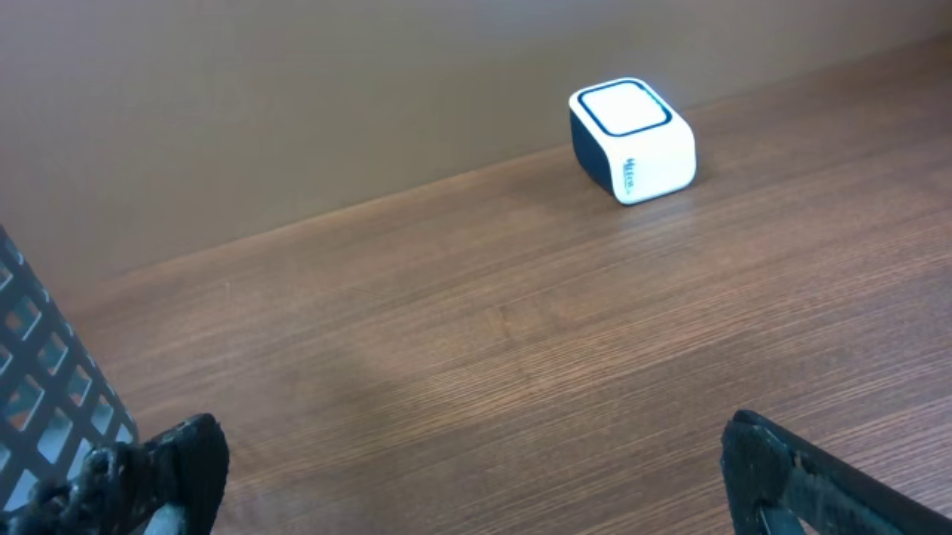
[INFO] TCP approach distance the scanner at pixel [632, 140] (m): 0.386
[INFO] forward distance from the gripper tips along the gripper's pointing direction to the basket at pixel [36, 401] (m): 0.097
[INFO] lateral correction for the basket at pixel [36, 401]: left
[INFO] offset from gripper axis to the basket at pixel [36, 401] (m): left 0.200, down 0.078
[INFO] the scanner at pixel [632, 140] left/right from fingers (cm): right 14.4
